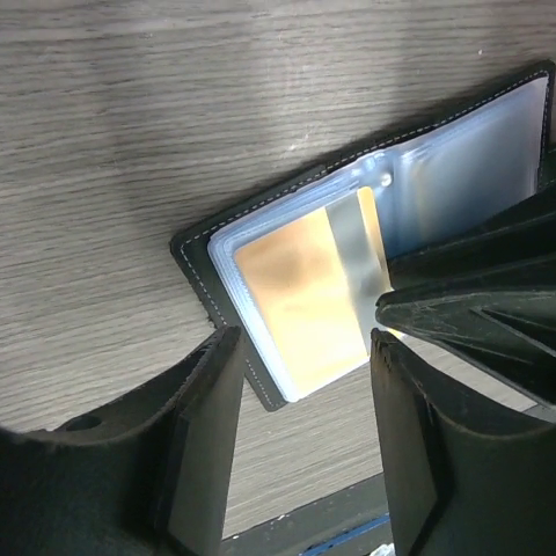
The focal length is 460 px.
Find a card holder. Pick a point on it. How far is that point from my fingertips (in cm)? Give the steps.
Where the fingertips would meet: at (305, 336), depth: about 14.9 cm
Card holder: at (434, 178), depth: about 17.0 cm
Ahead = object depth - fingertip depth = 17.0 - 14.9 = 2.1 cm
Right of the fingertips: about 4.8 cm
Down from the fingertips: about -5.6 cm
Total distance = sqrt(ahead^2 + right^2 + down^2) = sqrt(2.1^2 + 4.8^2 + (-5.6)^2) = 7.7 cm
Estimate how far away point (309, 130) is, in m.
0.15
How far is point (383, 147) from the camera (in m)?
0.16
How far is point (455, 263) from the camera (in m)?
0.18
